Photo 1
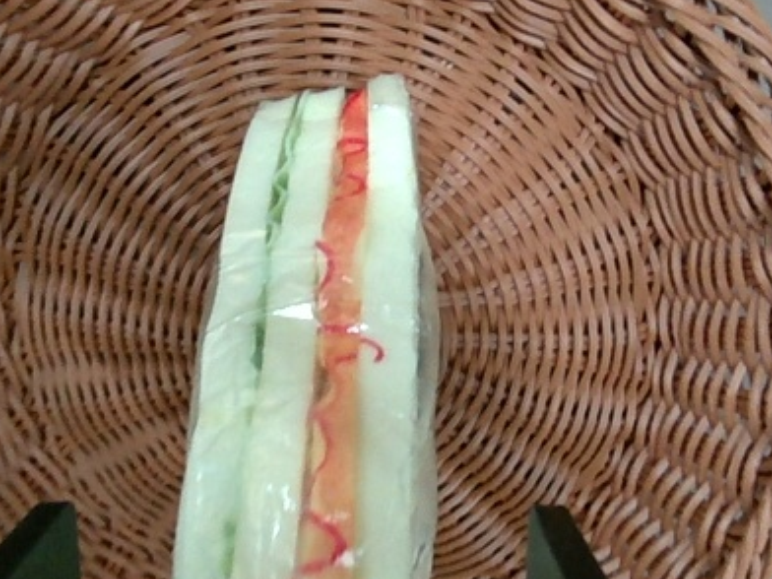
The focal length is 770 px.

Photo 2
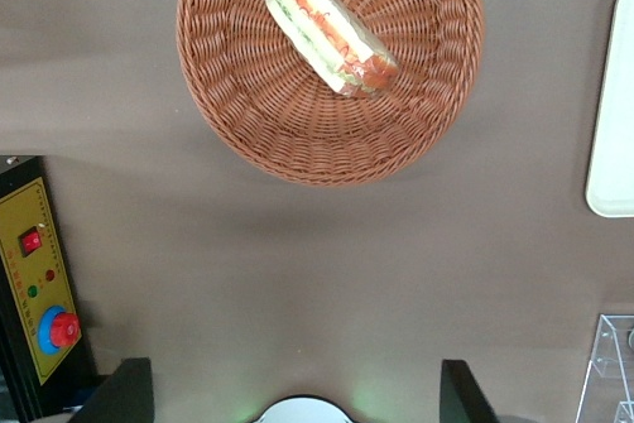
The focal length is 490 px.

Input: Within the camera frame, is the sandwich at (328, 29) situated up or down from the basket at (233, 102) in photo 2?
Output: up
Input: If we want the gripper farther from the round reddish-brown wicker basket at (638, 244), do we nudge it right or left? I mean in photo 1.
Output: left
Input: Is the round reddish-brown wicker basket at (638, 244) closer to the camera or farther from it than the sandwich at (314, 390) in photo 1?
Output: farther
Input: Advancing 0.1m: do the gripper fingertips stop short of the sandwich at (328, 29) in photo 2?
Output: yes
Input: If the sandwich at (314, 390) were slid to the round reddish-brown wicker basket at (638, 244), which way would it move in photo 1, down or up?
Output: up
